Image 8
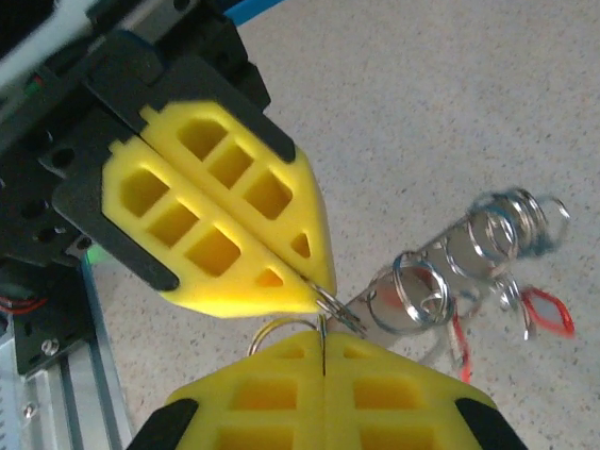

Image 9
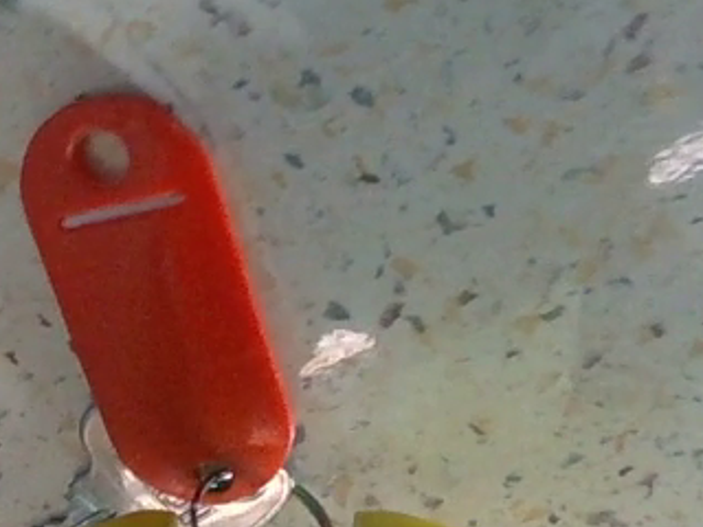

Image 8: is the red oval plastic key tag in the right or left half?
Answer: right
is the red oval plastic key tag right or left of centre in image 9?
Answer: left
